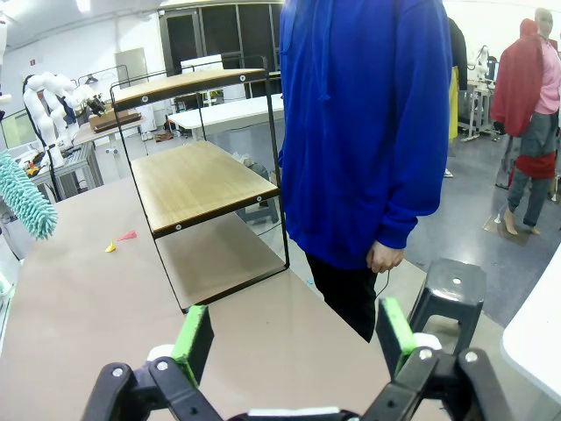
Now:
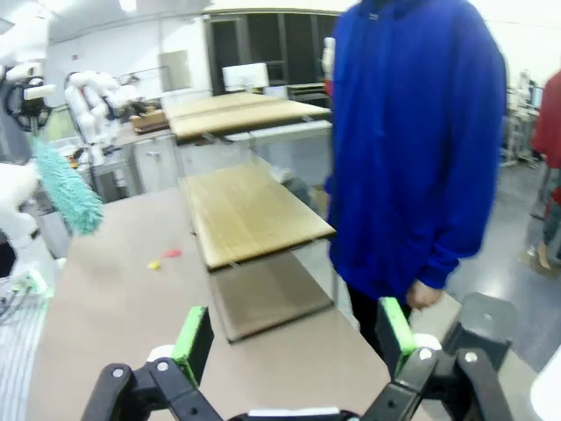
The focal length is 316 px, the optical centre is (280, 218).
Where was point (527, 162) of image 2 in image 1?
[489, 135]
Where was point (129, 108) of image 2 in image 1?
[87, 107]
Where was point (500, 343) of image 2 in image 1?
[471, 305]
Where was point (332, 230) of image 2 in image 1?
[276, 188]
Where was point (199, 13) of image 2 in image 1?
[155, 9]
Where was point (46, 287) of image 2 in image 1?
[10, 286]
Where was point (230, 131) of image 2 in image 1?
[164, 92]
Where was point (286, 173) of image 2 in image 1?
[246, 158]
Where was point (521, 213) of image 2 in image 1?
[486, 184]
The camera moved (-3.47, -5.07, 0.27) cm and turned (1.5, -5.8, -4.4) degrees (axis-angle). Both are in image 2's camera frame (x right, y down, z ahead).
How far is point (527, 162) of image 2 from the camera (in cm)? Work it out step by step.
Same point in image 1: (489, 135)
Lens distortion: too large to triangulate
Estimated depth ≈ 344.6 cm
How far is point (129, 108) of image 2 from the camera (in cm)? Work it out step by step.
Same point in image 1: (87, 107)
Lens distortion: too large to triangulate
Estimated depth ≈ 235.1 cm
